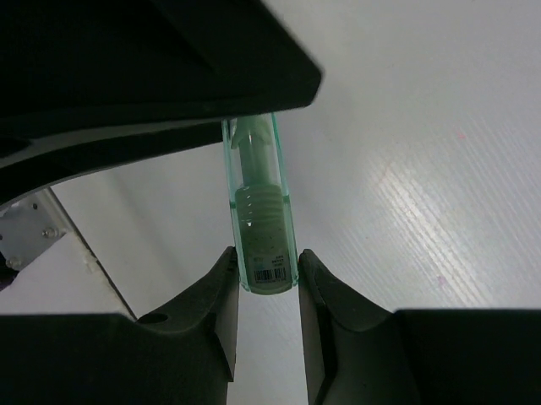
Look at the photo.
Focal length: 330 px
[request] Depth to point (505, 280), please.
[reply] 24.3 centimeters.
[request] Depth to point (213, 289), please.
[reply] 9.5 centimeters.
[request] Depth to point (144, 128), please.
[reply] 7.0 centimeters.
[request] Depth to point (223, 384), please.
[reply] 8.5 centimeters.
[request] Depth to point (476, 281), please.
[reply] 24.8 centimeters.
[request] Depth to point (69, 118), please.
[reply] 5.7 centimeters.
